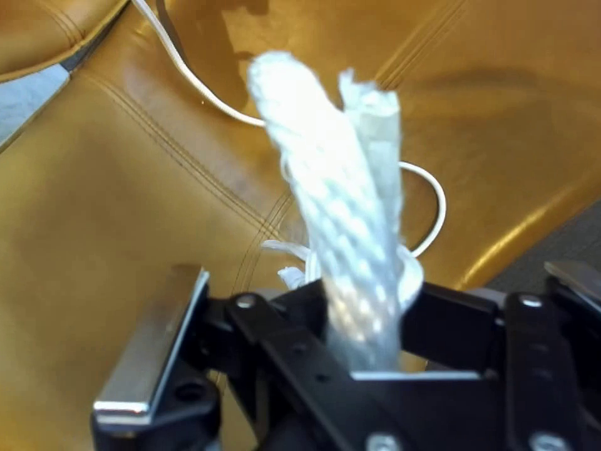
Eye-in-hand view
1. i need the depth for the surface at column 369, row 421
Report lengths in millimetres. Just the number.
75
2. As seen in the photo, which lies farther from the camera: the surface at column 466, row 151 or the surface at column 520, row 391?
surface at column 466, row 151
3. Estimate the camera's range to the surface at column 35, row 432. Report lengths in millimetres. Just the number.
195
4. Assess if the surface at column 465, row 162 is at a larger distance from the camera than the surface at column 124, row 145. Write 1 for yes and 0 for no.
1
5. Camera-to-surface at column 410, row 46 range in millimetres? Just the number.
399
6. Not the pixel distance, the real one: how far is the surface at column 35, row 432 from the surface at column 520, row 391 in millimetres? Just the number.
200
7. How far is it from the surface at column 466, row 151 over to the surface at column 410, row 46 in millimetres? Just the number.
109
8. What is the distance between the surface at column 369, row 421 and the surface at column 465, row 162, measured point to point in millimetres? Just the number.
399
